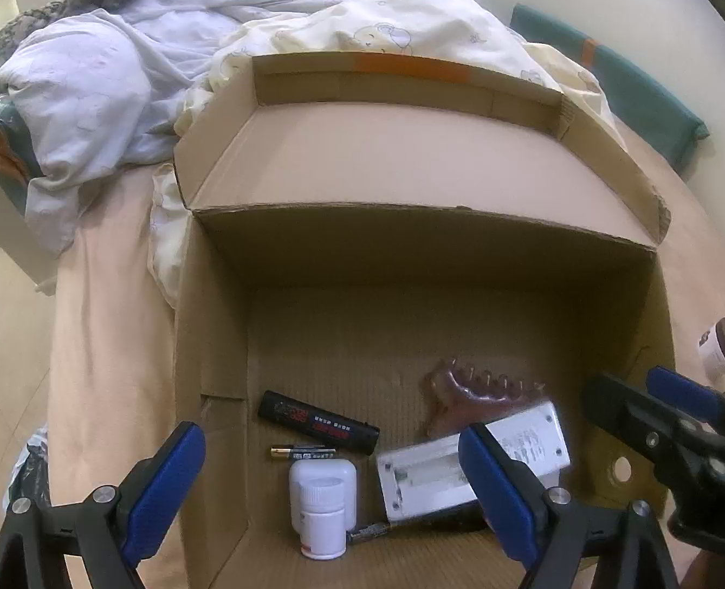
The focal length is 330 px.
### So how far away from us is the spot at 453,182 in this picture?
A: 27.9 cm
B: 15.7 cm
B

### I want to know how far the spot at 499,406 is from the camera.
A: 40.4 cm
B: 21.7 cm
B

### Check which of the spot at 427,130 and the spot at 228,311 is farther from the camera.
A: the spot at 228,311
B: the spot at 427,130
B

